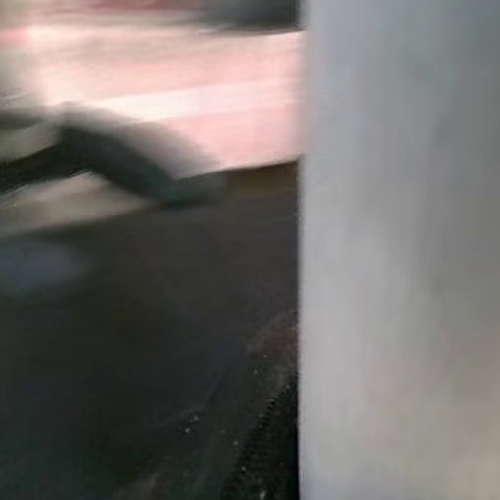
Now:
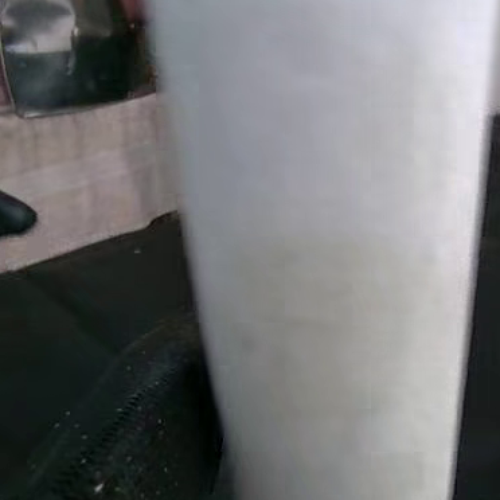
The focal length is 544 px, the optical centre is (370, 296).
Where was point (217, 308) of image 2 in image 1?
moved
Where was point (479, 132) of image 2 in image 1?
moved
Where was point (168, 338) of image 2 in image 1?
on the gripper
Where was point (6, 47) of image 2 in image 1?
out of view
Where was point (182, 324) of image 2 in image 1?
on the gripper
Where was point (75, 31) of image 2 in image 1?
out of view
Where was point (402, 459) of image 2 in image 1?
moved
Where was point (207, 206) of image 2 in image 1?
moved
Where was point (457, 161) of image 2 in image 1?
moved
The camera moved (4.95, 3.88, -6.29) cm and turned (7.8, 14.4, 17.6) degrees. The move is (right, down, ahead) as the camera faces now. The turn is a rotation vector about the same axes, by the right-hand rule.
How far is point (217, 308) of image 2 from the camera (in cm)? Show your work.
Match in image 1: it moved, so can't triangulate
Estimated depth ≈ 6.7 cm
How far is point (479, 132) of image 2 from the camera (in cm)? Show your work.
Match in image 1: it moved, so can't triangulate
Estimated depth ≈ 6.5 cm
